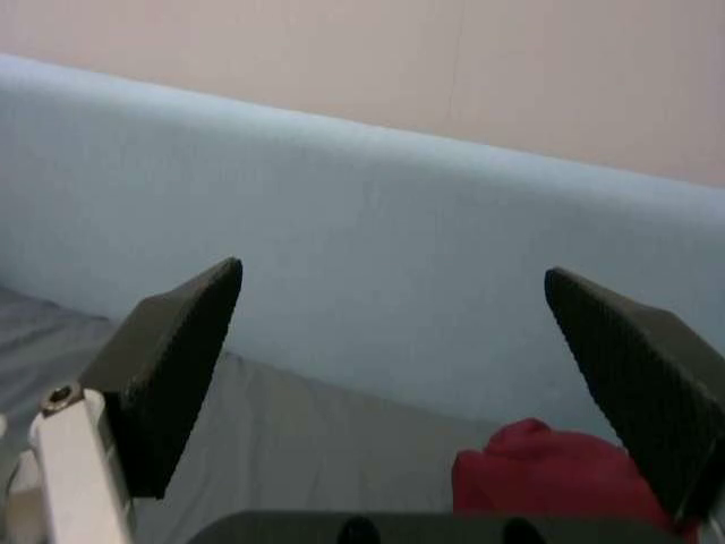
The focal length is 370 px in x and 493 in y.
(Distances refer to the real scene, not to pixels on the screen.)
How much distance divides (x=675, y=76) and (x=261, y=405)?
2.867 ft

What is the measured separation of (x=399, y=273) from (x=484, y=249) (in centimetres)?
15.4

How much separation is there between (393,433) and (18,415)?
0.536 m

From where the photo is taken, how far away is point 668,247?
60.4 cm

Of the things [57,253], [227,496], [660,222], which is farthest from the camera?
[57,253]

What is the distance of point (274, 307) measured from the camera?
0.732 metres

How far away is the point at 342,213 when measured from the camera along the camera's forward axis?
68.2 centimetres

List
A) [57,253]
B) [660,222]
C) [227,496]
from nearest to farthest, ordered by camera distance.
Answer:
[227,496]
[660,222]
[57,253]

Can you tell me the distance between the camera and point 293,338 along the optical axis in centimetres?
73.7

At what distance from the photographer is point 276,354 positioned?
0.748 meters

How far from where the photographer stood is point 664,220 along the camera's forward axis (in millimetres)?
599

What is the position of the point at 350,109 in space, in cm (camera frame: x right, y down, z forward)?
(-2.0, -26.7, 78.2)

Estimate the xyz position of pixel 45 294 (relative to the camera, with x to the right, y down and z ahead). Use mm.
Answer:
(-711, 29, 823)

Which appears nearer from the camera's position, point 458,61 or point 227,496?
point 227,496

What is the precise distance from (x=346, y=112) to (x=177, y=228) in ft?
1.283

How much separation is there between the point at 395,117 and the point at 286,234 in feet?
0.973

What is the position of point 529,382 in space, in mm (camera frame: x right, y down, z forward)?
(315, 147, 681)

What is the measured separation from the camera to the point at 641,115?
703 millimetres

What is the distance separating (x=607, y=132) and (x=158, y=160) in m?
0.888

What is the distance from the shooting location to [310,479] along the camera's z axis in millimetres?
498

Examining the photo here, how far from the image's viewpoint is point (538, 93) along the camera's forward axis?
0.722 metres

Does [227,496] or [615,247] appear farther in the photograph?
[615,247]

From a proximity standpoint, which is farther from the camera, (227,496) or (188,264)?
(188,264)
